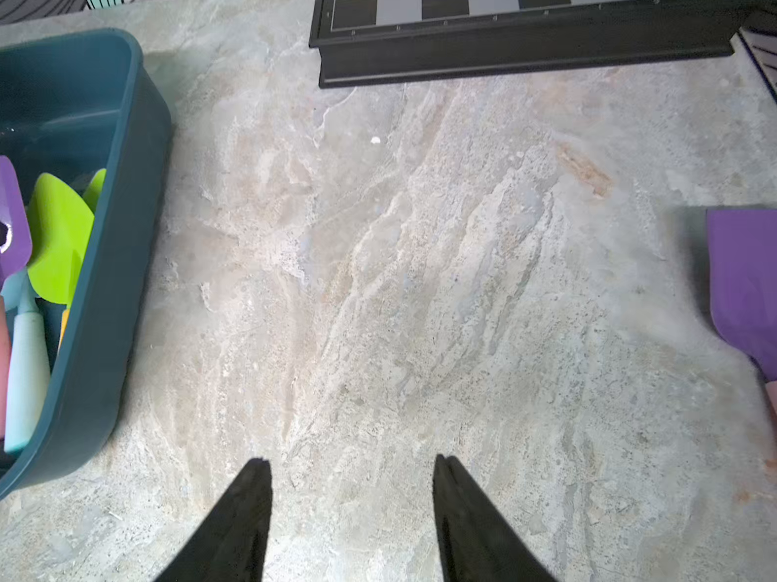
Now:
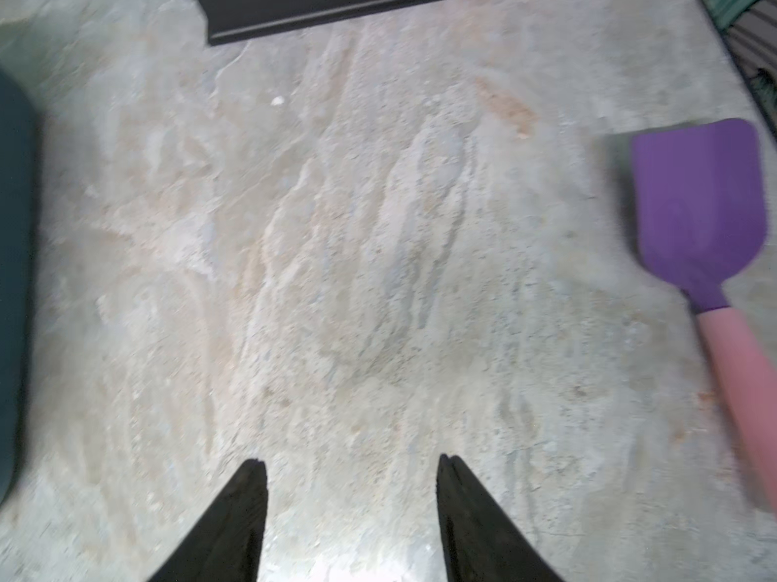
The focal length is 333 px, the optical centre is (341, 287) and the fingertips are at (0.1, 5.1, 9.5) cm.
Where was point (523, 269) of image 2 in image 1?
[592, 316]
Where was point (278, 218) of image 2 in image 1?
[367, 238]
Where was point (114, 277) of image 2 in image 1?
[218, 269]
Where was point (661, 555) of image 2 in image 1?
out of view
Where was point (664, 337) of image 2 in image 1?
[731, 399]
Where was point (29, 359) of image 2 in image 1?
[139, 328]
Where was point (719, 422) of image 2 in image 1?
out of view
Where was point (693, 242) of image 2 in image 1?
[764, 314]
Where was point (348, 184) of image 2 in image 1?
[432, 217]
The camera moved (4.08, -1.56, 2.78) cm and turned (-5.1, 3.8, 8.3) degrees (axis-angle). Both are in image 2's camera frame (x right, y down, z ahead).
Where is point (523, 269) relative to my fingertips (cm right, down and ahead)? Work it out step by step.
Same point in image 1: (592, 316)
Lens distortion: small
Without the rotation = (592, 316) rotated by (5.1, -3.8, -8.3) degrees = (559, 252)
Disparity in x = 559 − 523 = 36 px
Pixels from centre = 559 − 341 = 218 px
Depth = (focal length × move right − pixels from centre × move ahead) ÷ disparity = (333 × 4.08 − 218 × 2.78) ÷ 36 = (1358.64 − 606.04) ÷ 36 = 752.6 ÷ 36 = 20.9 cm
Right of the camera = (x − centre x) × depth ÷ focal length = (523 − 341) × 20.9 ÷ 333 = 11.4 cm
Down from the camera = (y − centre y) × depth ÷ focal length = (269 − 287) × 20.9 ÷ 333 = -1.1 cm
From the fingertips = (right, down, depth) − fingertips = (11.4, -1.1, 20.9) − (0.1, 5.1, 9.5) = (11.3, -6.2, 11.4) cm
Between the fingers? no
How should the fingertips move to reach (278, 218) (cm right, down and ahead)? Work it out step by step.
Same point in image 1: (367, 238)
Lens distortion: small
Without the rotation = (367, 238) rotated by (5.1, -3.8, -8.3) degrees = (336, 206)
Disparity in x = 336 − 278 = 58 px
Pixels from centre = 336 − 341 = -5 px
Depth = (focal length × move right − pixels from centre × move ahead) ÷ disparity = (333 × 4.08 − (-5) × 2.78) ÷ 58 = (1358.64 − (-13.9)) ÷ 58 = 1372.54 ÷ 58 = 23.7 cm
Right of the camera ≈ -4.5 cm
Down from the camera ≈ -4.6 cm
From the fingertips = (right, down, depth) − fingertips = (-4.5, -4.6, 23.7) − (0.1, 5.1, 9.5) = (-4.6, -9.7, 14.2) cm
Between the fingers? no
